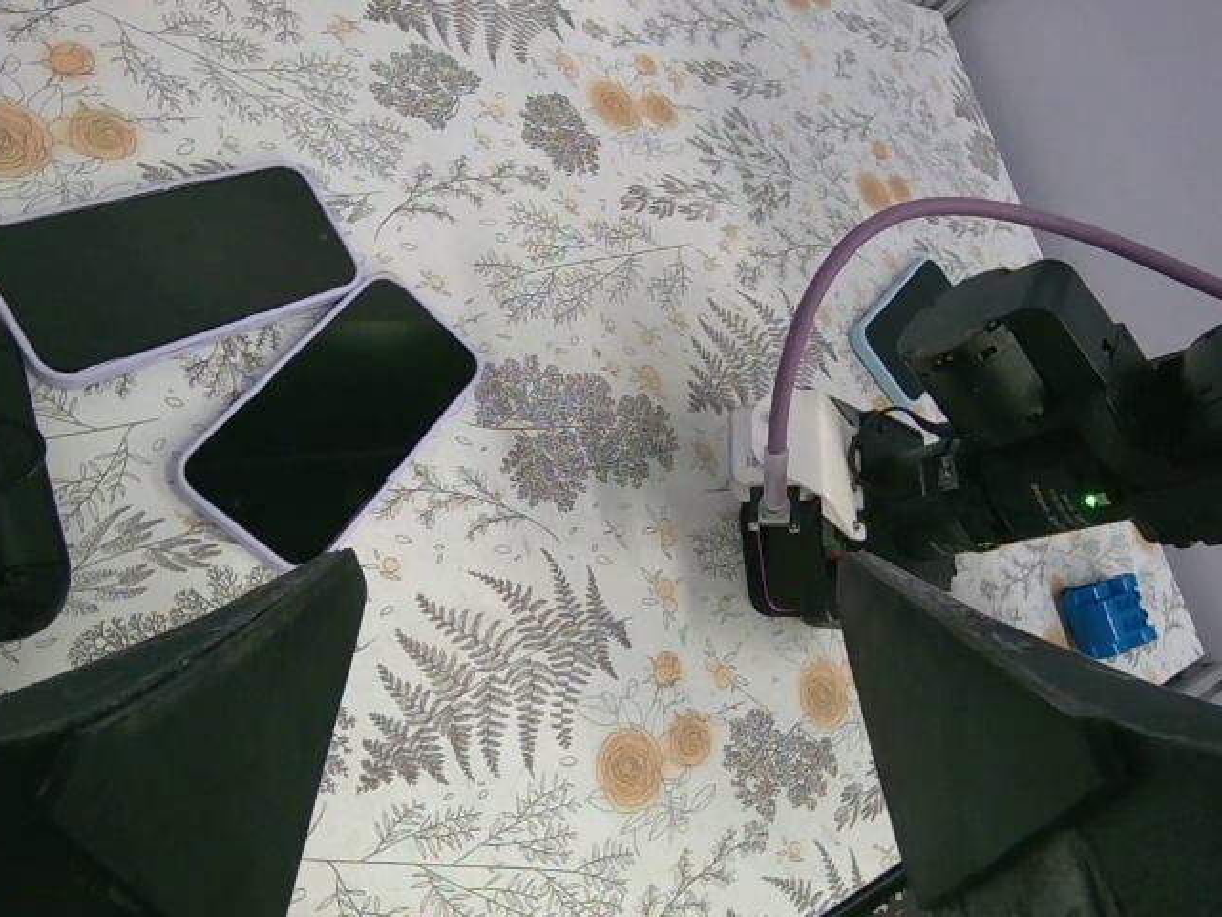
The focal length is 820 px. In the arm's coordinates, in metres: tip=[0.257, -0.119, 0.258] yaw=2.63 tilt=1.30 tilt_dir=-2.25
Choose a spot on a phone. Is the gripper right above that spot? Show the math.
Phone: pixel (126, 277)
Spot straight below the gripper: (301, 700)
Offset right in the picture ≈ -0.098 m
Offset up in the picture ≈ 0.169 m
Picture right, in the arm's axes = (cos(yaw), sin(yaw)) = (cos(2.63), sin(2.63)) = (-0.872, 0.490)
Picture up, in the arm's axes = (-sin(yaw), cos(yaw)) = (-0.490, -0.872)
Move = offset right × picture right + offset up × picture up = -0.098 × (-0.872, 0.490) + 0.169 × (-0.490, -0.872) = (0.003, -0.195) m
Target = tip + move = (0.257, -0.119) + (0.003, -0.195) = (0.260, -0.314) m
Length of the move = √(0.003² + (-0.195)²) = 0.195 m
Lined up (within 0.02 m)? 0.195 ≥ 0.02, so no
